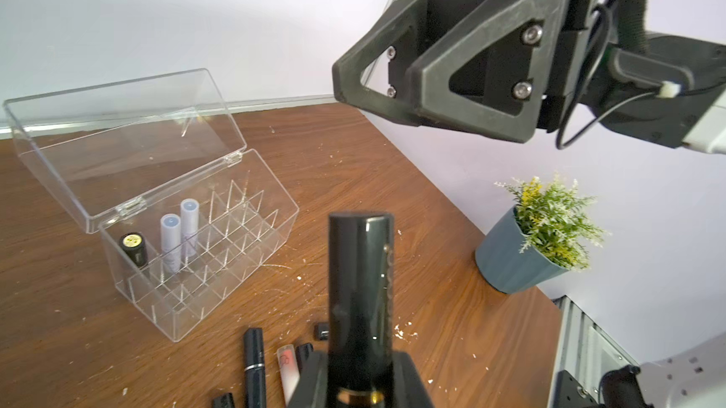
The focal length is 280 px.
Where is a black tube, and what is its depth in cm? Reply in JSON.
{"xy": [134, 248], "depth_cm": 25.4}
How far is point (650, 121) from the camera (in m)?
0.19
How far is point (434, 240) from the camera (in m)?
0.56
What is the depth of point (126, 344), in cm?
27.1
